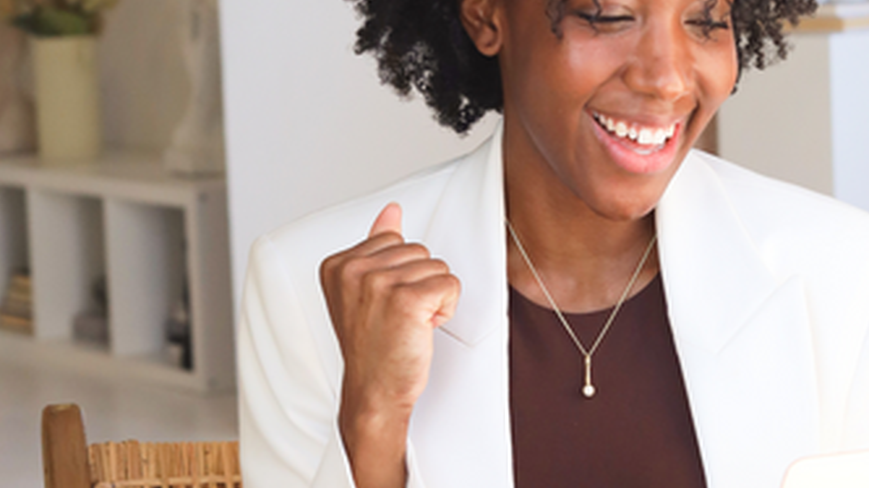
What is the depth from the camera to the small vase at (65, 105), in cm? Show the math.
Edge pixels: (63, 36), (69, 161)
Actual span across the line of sight ≈ 35.2 cm
Apparent span = √((69 − 63)² + (161 − 36)²) = 125 px
Focal length ≈ 1960 px
Distance = focal length × actual span ÷ apparent span = 1960 × 35.2 ÷ 125 = 551.9 cm
